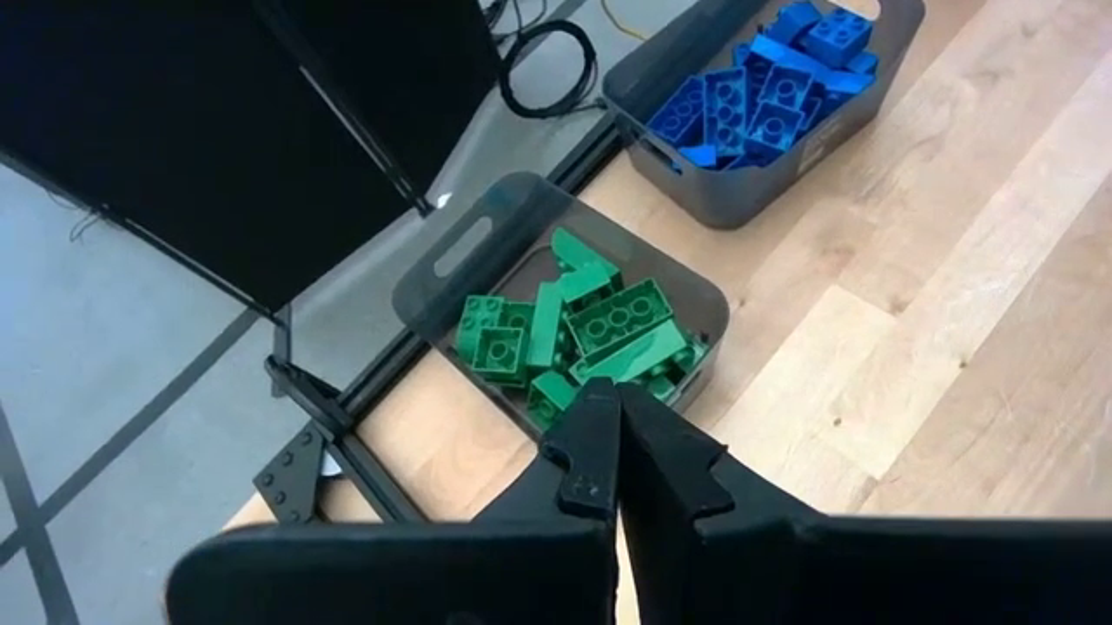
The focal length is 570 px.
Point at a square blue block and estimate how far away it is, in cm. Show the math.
Position in the image: (727, 87)
Edges: (726, 70), (726, 155)
Size in pixels = 155 - 70 = 85 px
Actual size ~ 6.6 cm
Depth = focal length * actual size / size in pixels = 570 * 6.6 / 85 = 44.3 cm
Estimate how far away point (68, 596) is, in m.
1.45
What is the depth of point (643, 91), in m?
0.45
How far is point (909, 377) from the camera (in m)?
0.35
